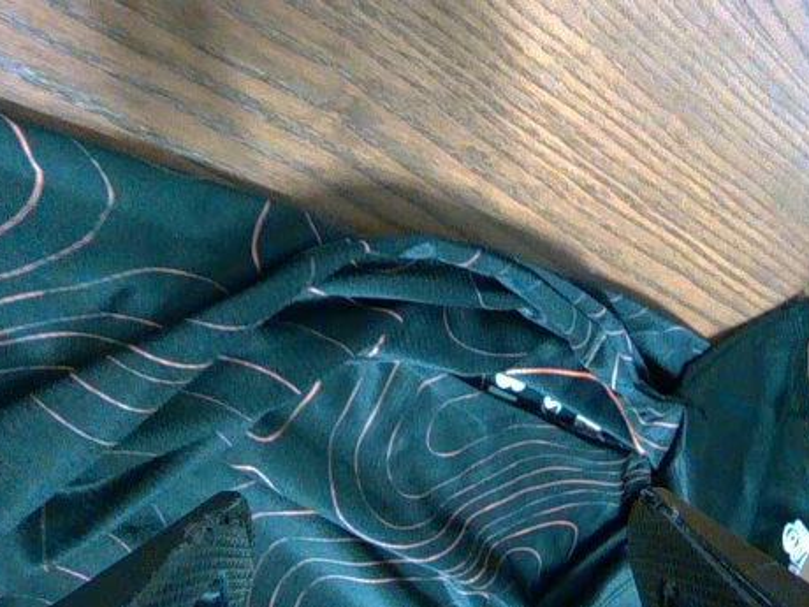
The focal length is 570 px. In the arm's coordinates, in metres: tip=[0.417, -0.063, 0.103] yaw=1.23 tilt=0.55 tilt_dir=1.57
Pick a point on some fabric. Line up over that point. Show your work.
Fabric: at (153, 349)
Going straight down, the gripper lands at: (279, 346)
Error right in the picture: about -0.036 m
Error up in the picture: about 0.004 m
Picture right, in the arm's axes = (cos(yaw), sin(yaw)) = (cos(1.23), sin(1.23)) = (0.334, 0.942)
Picture up, in the arm's axes = (-sin(yaw), cos(yaw)) = (-0.942, 0.334)
Move = error right * picture right + error up * picture up = -0.036 * (0.334, 0.942) + 0.004 * (-0.942, 0.334) = (-0.016, -0.033) m
Goal = tip + move = (0.417, -0.063) + (-0.016, -0.033) = (0.401, -0.096) m
Length of the move = sqrt((-0.016)^2 + (-0.033)^2) = 0.037 m
Lined up before the move (within 0.02 m)? 0.037 >= 0.02, so no
